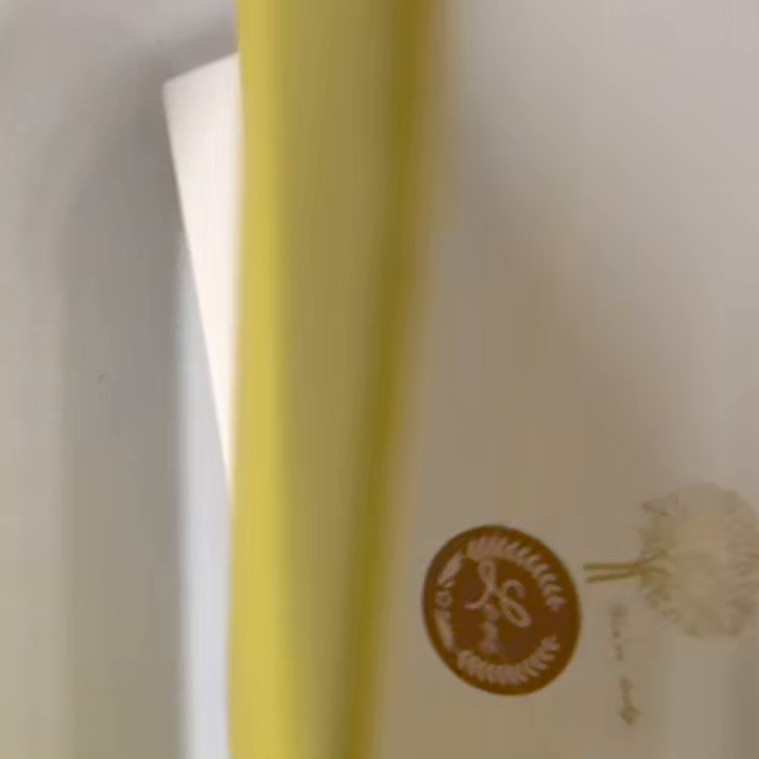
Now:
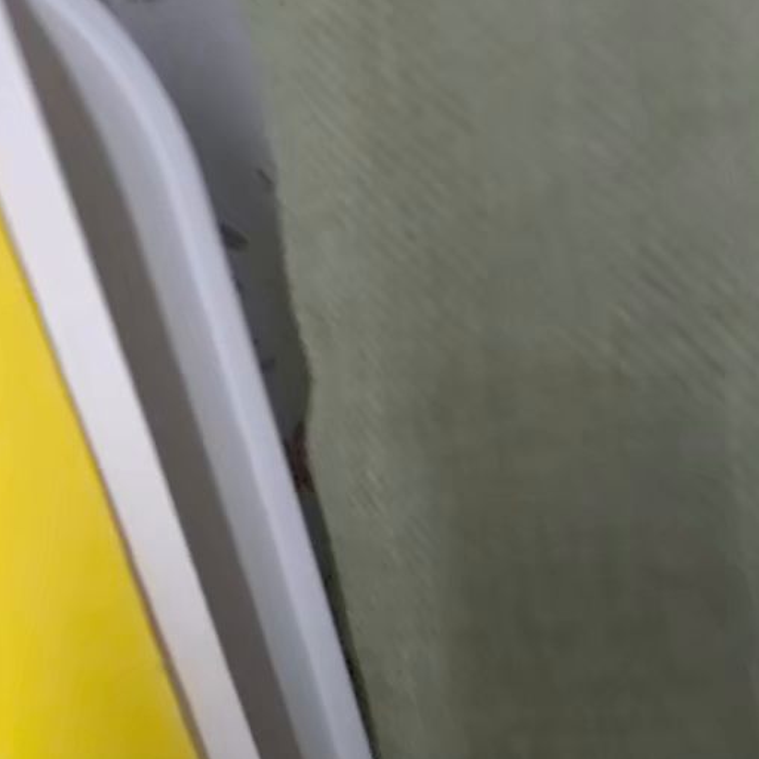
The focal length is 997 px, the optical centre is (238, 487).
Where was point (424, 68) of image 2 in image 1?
out of view
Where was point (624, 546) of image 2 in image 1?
out of view
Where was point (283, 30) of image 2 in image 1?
out of view
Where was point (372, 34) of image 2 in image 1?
out of view
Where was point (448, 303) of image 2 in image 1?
out of view
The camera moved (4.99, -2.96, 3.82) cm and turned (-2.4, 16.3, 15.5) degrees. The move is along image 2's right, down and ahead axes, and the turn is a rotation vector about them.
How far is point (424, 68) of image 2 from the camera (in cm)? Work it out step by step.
Same point in image 1: out of view, so can't triangulate
Depth by eye ≈ 13.6 cm
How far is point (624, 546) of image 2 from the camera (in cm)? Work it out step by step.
Same point in image 1: out of view, so can't triangulate
Depth by eye ≈ 13.5 cm
